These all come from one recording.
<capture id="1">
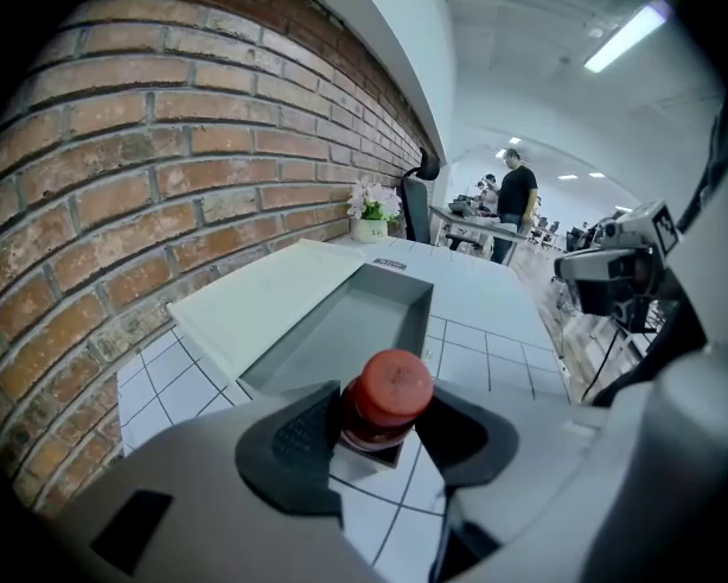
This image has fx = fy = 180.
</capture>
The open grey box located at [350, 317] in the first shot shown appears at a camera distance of 266 mm.
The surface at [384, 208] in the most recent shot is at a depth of 501 mm.
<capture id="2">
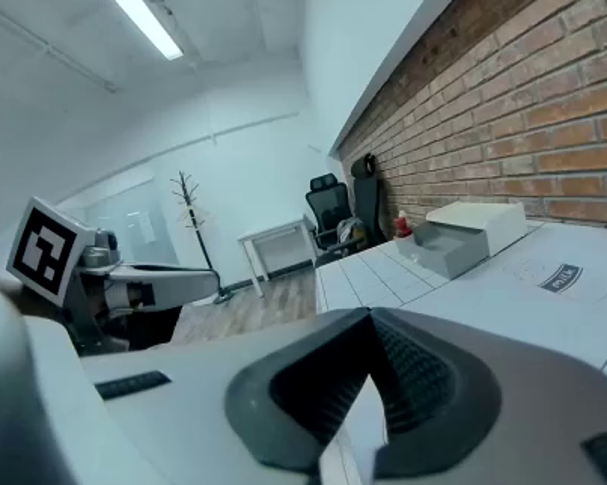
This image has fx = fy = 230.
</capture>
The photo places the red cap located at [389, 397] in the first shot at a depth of 60 mm.
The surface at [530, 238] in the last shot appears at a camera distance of 354 mm.
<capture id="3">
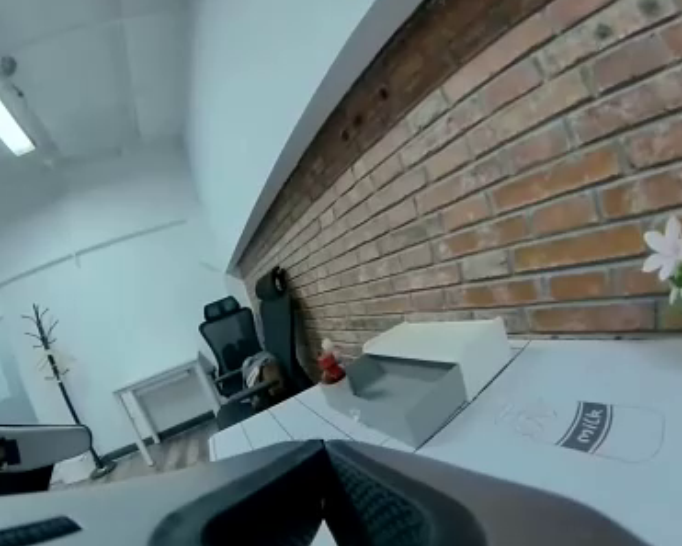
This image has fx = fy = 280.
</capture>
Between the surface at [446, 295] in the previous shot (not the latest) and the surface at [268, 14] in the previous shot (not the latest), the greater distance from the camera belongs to the surface at [268, 14] in the previous shot (not the latest).
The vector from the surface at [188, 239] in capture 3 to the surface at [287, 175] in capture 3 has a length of 2195 mm.
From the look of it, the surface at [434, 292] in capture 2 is 373 mm from the camera.
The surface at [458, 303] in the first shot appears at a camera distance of 320 mm.
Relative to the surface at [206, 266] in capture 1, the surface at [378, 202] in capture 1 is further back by 224 mm.
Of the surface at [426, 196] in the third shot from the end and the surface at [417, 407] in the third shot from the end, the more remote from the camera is the surface at [426, 196] in the third shot from the end.
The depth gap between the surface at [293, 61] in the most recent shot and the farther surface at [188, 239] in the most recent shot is 2107 mm.
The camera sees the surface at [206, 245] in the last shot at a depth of 2826 mm.
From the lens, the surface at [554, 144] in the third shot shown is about 375 mm away.
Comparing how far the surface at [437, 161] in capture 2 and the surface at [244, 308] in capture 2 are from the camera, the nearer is the surface at [437, 161] in capture 2.
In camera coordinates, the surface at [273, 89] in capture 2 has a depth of 2853 mm.
